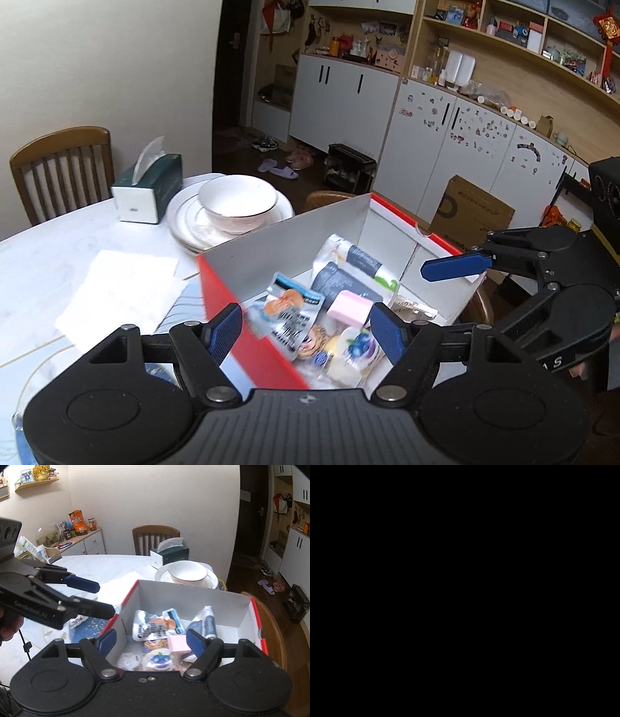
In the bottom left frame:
The camera sees the wooden chair seen at column 155, row 538 at a depth of 49.8 in.
The camera sees the bowl seen at column 187, row 573 at a depth of 17.2 in.
Measured from the camera, the pink block seen at column 177, row 643 is 10.3 in away.
Of the chicken-print packet seen at column 153, row 625 and the green tissue box seen at column 170, row 555, the one in front from the camera's view is the chicken-print packet.
